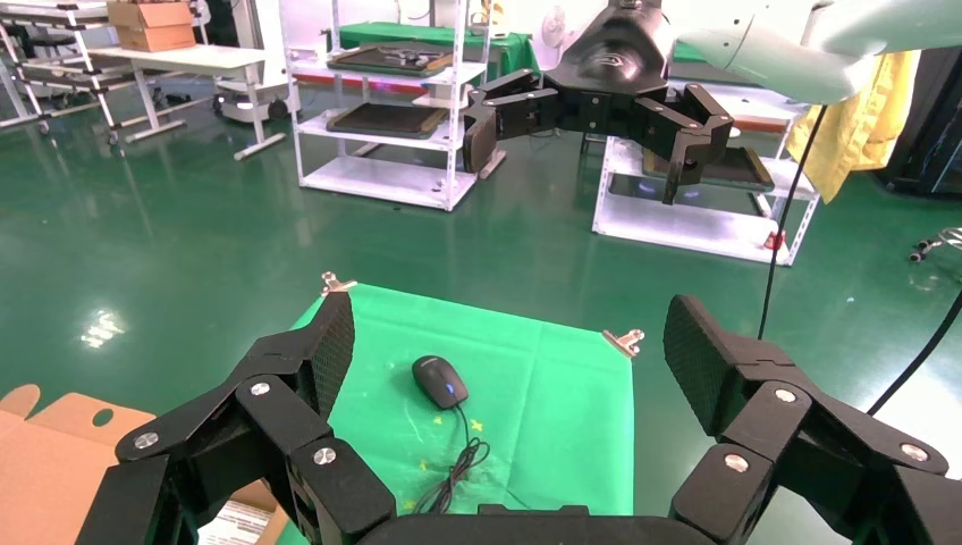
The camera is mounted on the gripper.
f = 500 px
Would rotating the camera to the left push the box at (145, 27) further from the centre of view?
no
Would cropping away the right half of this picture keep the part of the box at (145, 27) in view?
yes
